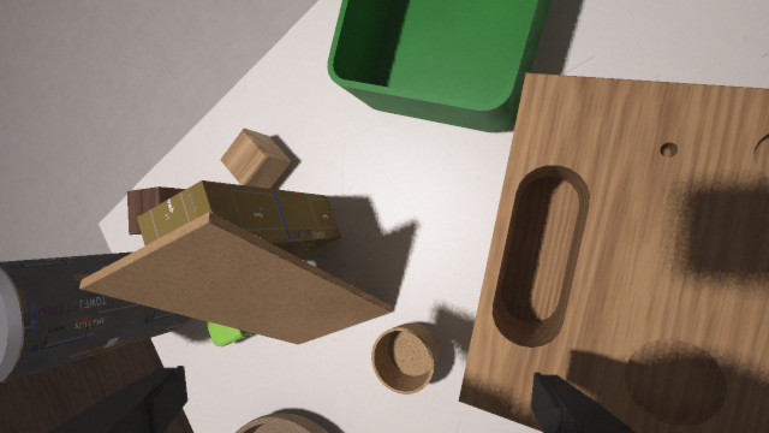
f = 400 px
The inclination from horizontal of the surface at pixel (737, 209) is 0°.
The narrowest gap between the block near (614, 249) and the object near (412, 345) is 24 millimetres.
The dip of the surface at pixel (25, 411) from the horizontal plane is 90°.
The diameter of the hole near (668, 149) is 5 millimetres.
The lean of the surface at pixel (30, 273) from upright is 0°.
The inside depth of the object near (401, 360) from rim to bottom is 19 millimetres.
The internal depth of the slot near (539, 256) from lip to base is 41 millimetres.
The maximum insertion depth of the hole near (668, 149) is 8 millimetres.
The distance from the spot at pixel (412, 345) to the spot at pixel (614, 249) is 141 millimetres.
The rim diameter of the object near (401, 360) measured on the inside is 35 millimetres.
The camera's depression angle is 69°.
